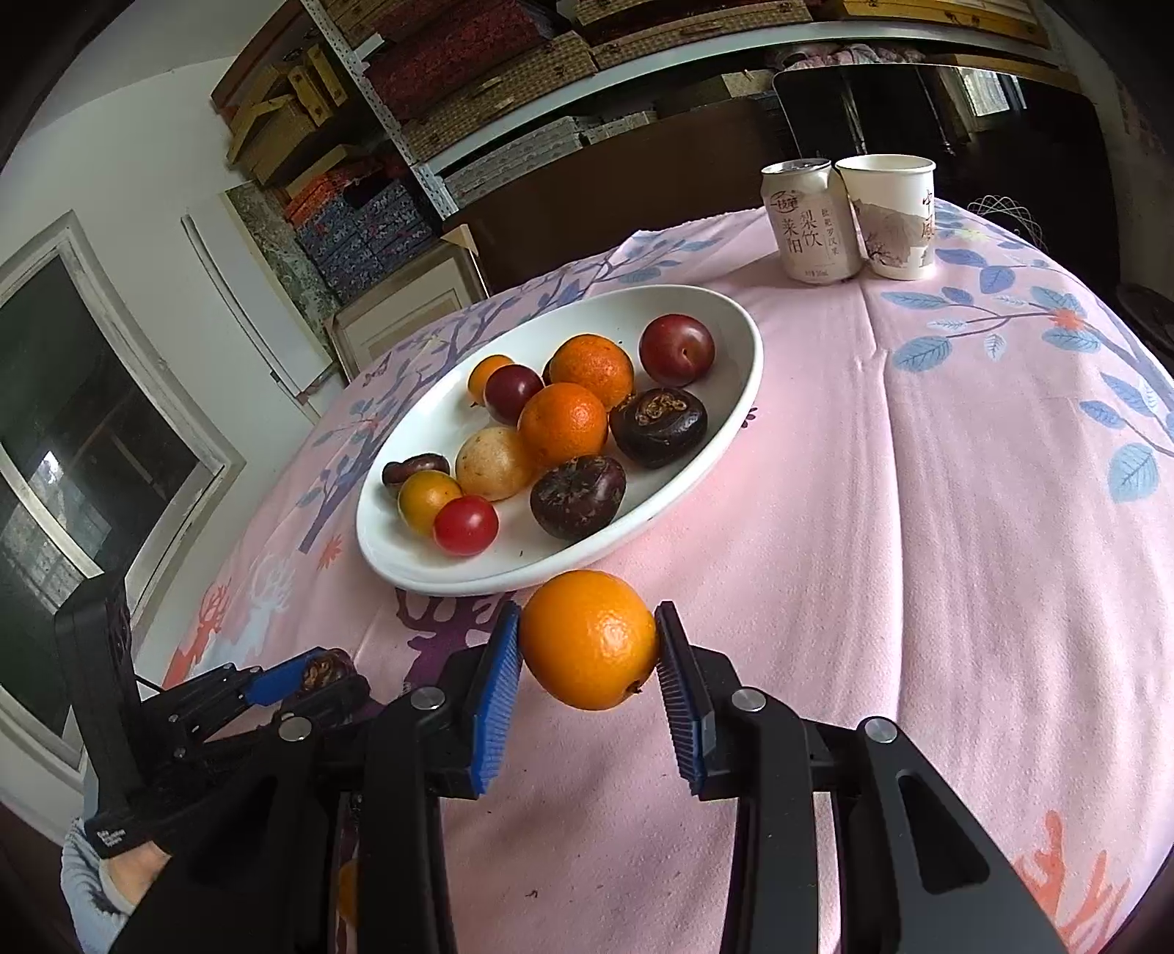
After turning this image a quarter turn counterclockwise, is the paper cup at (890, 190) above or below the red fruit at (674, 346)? above
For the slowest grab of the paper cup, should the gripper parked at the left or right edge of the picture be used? left
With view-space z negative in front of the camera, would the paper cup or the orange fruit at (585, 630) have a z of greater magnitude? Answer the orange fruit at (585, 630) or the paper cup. the paper cup
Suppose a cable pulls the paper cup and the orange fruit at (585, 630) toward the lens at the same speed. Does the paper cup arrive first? no
